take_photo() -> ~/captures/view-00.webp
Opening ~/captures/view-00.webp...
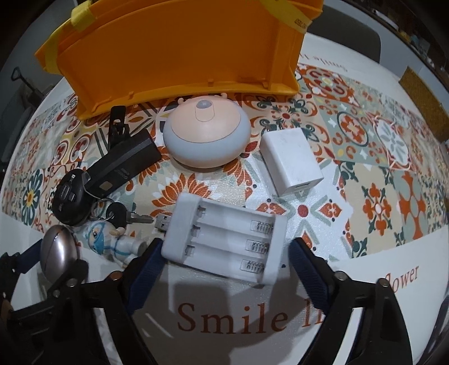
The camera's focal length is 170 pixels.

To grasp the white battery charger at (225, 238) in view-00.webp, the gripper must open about 2 inches.
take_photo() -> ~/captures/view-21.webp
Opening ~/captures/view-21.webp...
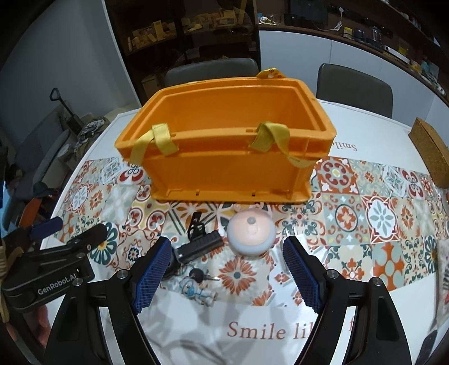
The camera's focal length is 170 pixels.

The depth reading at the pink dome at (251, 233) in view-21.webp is 9 inches.
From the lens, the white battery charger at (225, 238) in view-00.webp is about 4 inches away.
